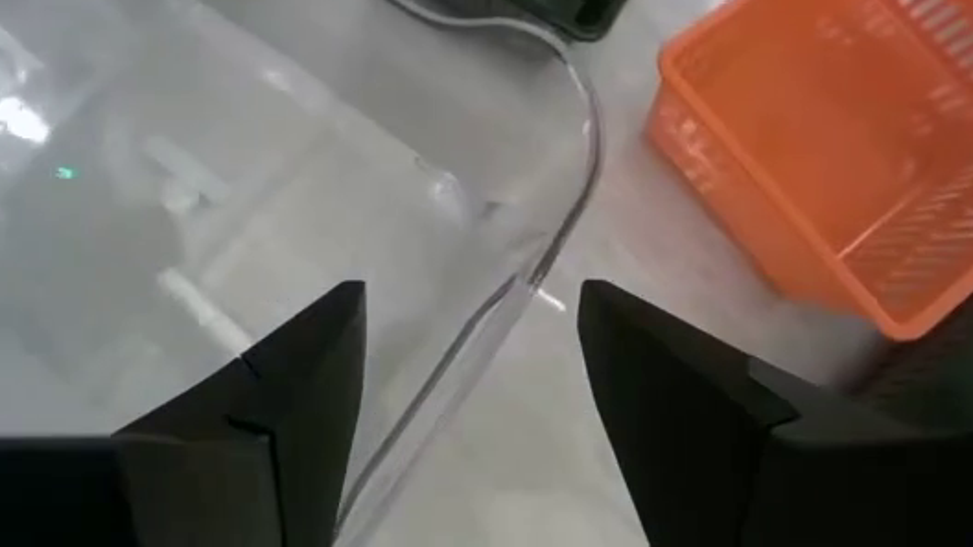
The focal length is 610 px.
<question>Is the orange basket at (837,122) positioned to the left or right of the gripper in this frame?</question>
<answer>The answer is right.</answer>
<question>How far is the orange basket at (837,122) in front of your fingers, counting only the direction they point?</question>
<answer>About 150 mm.</answer>
